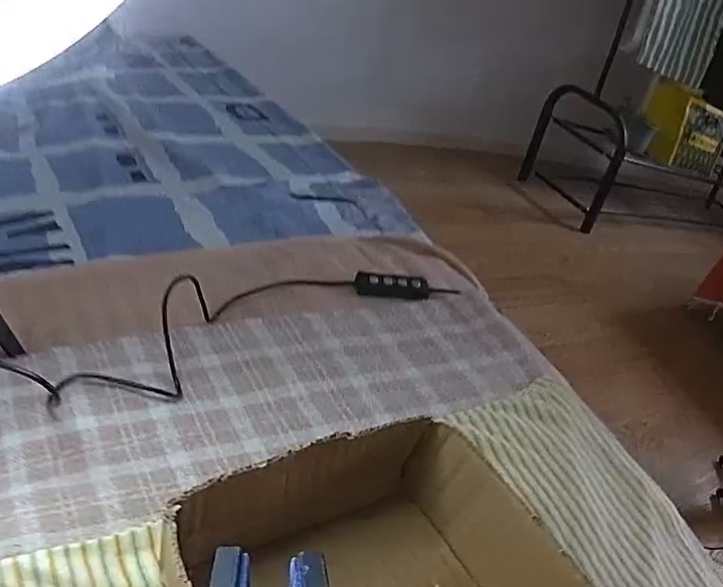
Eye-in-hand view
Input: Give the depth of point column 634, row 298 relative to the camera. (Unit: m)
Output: 1.530 m
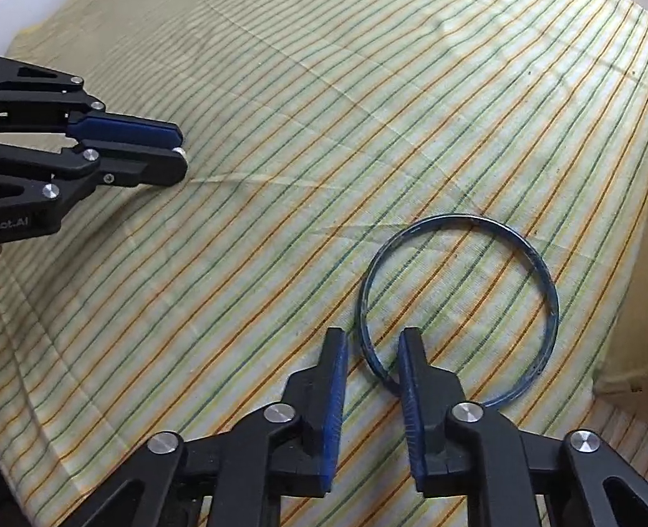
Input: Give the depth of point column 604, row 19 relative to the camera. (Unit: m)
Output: 0.163 m
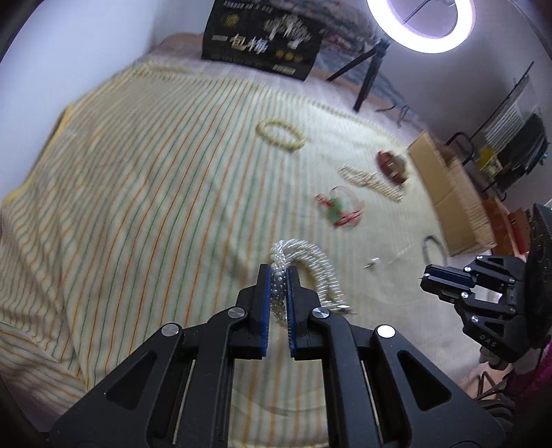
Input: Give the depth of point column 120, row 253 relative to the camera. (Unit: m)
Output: 0.130 m
